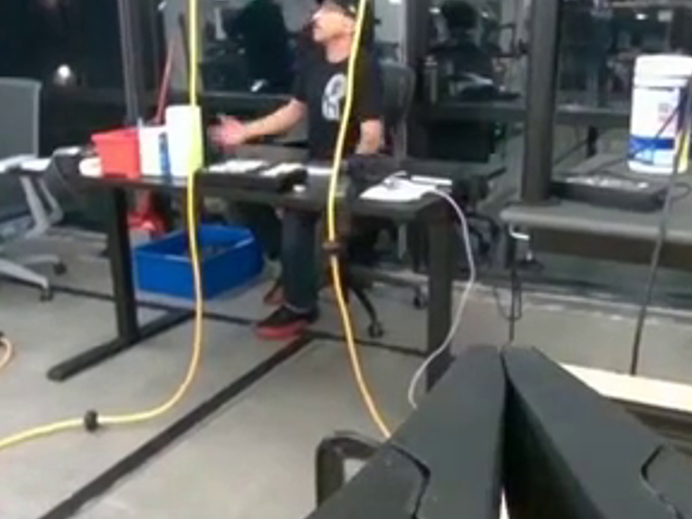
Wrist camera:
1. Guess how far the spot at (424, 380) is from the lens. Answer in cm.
263.9 centimeters
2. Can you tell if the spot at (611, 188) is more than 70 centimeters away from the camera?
yes
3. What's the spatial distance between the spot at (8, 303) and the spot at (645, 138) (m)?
3.044 meters
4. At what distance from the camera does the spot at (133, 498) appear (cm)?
215.7 centimeters
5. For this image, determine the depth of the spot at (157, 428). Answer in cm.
251.0 centimeters
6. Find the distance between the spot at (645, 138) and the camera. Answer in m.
1.384 meters
